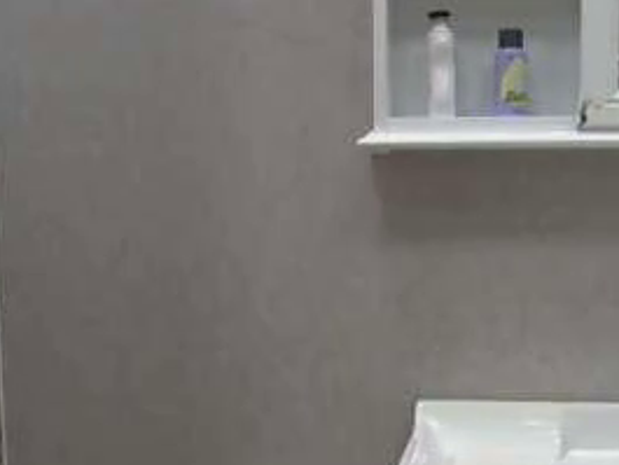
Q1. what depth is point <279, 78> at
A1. Point <279, 78> sits about 1369 mm away.

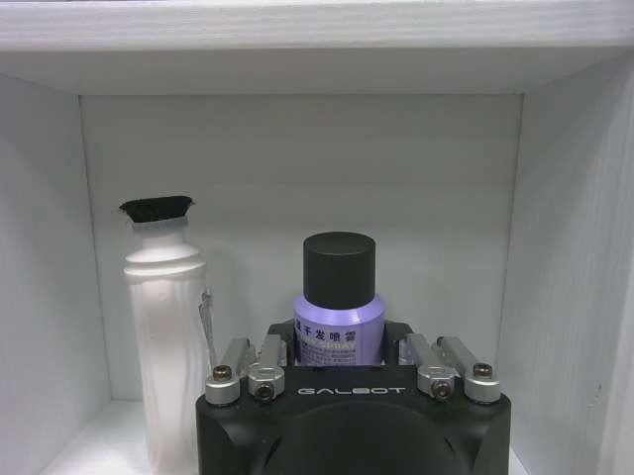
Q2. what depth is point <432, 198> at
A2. Point <432, 198> sits about 239 mm away.

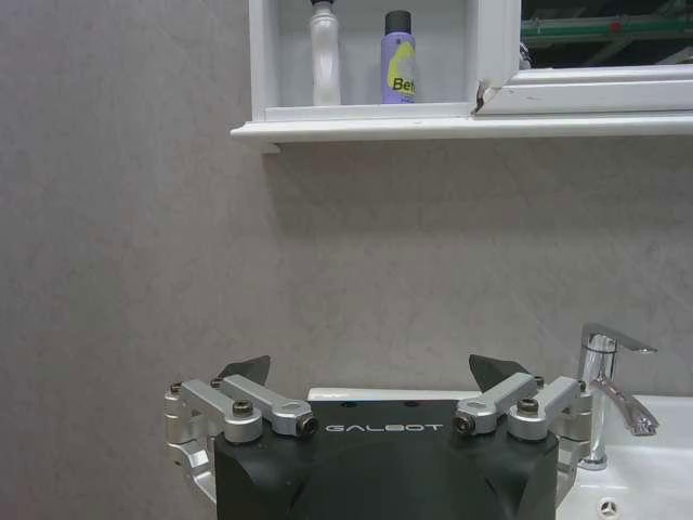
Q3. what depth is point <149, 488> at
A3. Point <149, 488> sits about 727 mm away.

